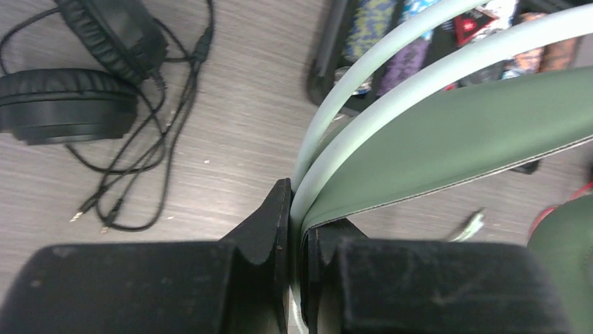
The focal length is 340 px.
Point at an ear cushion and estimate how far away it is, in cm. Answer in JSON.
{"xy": [79, 20], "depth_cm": 24.2}
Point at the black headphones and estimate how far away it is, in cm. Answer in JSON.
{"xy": [64, 104], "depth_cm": 24.4}
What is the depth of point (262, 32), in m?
0.374
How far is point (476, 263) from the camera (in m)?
0.033
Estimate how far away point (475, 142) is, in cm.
9.0
